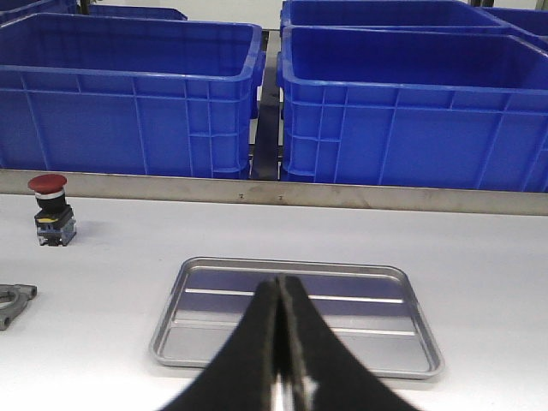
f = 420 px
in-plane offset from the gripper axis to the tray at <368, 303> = right: 9.0 centimeters and down: 17.2 centimeters
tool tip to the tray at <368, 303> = 31.9 centimeters
